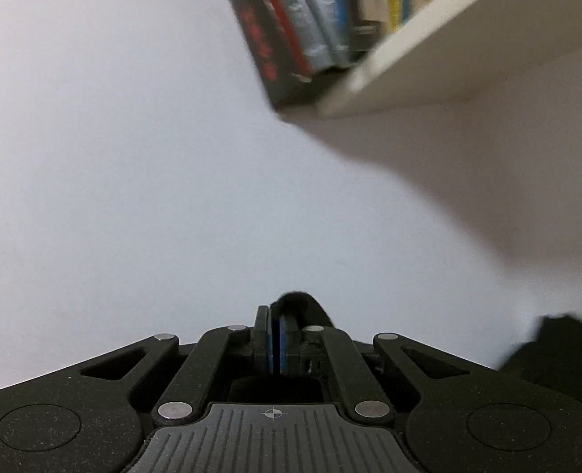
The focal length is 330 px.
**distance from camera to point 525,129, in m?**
0.299

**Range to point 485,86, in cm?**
31.6

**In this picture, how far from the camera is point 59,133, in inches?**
8.7

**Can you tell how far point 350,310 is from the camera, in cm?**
30.1

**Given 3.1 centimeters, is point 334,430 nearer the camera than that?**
No.

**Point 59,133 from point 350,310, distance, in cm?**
29.9

